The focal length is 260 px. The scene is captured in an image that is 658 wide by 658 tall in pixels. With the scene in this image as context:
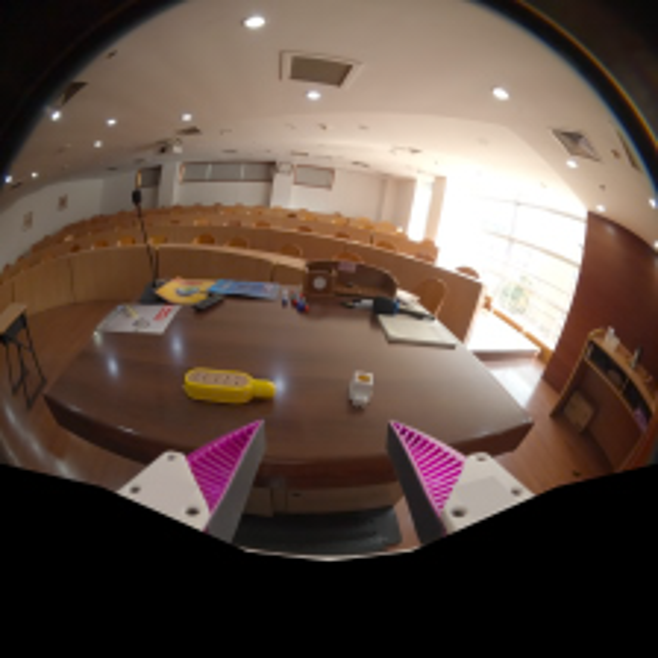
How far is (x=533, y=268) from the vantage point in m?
3.427

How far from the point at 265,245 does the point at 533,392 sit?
13.442ft

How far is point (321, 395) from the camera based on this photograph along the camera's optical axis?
1.701 ft

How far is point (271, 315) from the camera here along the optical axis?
83.5 centimetres

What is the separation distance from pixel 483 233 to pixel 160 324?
19.353 ft

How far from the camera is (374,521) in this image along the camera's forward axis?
99.2 cm

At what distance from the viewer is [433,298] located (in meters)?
2.440

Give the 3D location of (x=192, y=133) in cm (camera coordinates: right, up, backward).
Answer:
(-213.2, 302.4, -263.3)

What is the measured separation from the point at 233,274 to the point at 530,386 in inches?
148.06

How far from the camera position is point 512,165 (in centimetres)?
205.6

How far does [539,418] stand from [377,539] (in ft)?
7.369

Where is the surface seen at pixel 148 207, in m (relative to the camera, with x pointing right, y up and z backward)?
(-5.701, 3.805, -5.848)

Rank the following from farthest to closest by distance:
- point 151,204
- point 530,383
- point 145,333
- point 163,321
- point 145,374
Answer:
point 151,204, point 530,383, point 163,321, point 145,333, point 145,374

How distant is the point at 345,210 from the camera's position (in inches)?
284.01

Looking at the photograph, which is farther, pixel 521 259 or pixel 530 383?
pixel 521 259

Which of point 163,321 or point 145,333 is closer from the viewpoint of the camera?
point 145,333

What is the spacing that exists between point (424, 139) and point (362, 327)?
3159 mm

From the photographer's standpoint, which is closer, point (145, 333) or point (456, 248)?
point (145, 333)

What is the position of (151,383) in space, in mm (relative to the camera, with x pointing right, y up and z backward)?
(-380, -118, -441)

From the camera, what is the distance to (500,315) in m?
4.299

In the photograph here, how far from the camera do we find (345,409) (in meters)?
0.487

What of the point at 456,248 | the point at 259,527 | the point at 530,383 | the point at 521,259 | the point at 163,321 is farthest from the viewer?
the point at 456,248

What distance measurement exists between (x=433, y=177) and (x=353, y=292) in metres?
6.116
